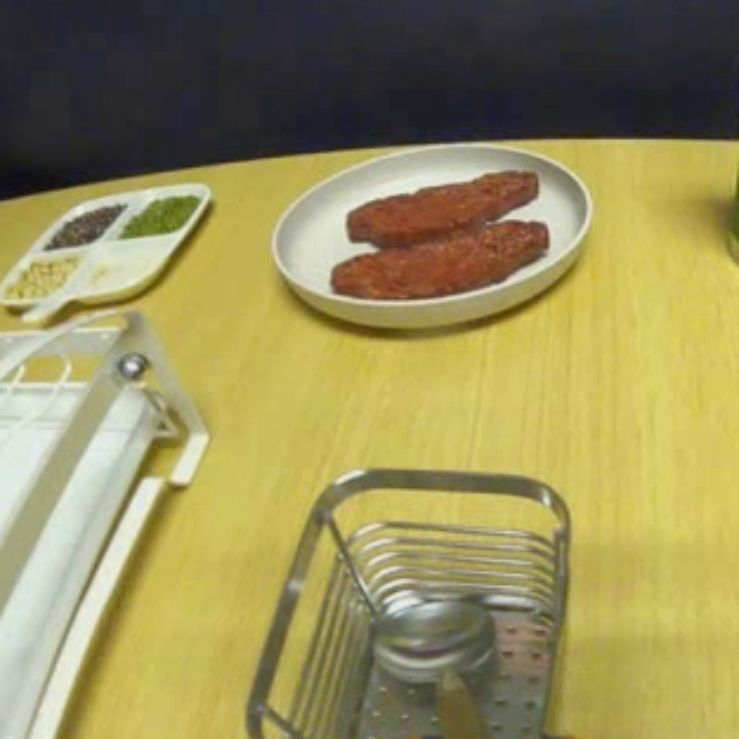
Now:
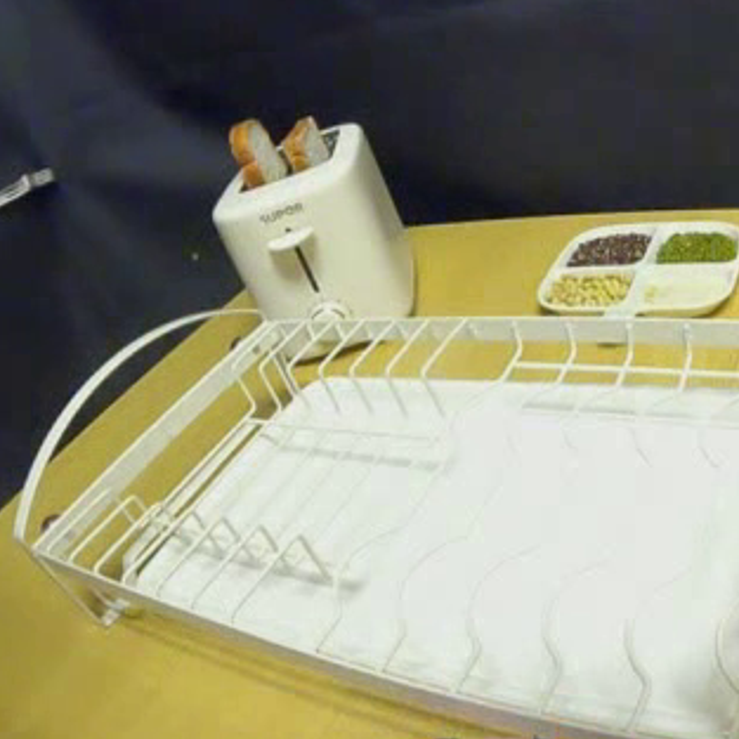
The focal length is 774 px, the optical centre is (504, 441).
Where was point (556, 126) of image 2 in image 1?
[69, 96]
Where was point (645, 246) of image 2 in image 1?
[117, 219]
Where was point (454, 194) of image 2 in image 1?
out of view
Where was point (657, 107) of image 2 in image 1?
[160, 65]
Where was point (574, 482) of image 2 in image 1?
out of view
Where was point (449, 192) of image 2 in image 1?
out of view
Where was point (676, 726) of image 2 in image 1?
out of view
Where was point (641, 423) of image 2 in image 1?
[18, 432]
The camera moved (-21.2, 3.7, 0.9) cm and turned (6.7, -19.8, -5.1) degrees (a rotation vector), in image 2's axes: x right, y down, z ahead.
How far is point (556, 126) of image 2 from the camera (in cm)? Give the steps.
In image 1: (69, 96)
Lens distortion: too large to triangulate
Estimated depth ≈ 74.0 cm
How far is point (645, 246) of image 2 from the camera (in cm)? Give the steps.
In image 1: (117, 219)
Lens distortion: too large to triangulate
Estimated depth ≈ 62.5 cm
